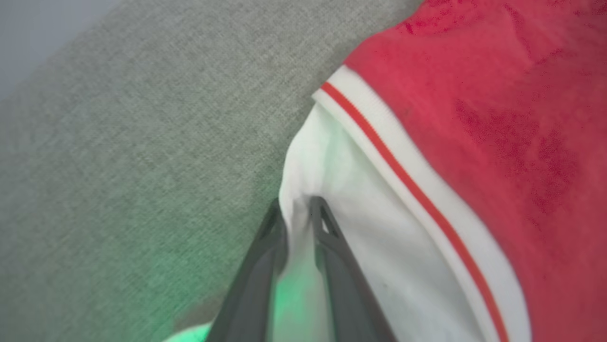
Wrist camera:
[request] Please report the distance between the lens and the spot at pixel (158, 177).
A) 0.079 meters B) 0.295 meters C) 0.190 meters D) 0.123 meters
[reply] A)
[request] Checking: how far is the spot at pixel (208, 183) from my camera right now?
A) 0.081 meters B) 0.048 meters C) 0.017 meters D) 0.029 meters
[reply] A)
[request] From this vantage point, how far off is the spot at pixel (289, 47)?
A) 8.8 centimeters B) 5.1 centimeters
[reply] A)
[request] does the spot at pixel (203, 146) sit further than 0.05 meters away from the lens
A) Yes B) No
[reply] A)
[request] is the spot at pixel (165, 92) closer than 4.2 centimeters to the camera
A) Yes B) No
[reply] B)
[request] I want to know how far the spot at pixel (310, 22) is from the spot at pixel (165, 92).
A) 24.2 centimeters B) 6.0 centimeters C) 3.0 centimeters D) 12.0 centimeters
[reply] B)
